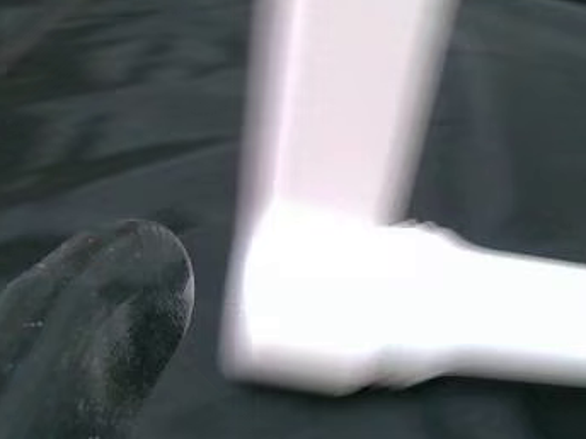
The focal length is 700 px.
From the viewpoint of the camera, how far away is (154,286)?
9.0cm

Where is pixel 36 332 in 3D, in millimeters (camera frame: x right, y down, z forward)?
(-24, 11, 68)

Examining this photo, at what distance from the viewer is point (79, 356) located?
0.227 ft

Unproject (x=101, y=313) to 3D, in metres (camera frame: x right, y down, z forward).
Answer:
(-0.020, 0.010, 0.076)

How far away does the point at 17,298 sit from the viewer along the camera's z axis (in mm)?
75

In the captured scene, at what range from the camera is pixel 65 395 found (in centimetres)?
6.6

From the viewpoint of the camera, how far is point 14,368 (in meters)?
0.064

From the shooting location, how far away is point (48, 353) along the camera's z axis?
0.067m

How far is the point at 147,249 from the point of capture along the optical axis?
0.303 feet

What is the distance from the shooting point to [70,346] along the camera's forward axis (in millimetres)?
69

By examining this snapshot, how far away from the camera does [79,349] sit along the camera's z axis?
0.070m
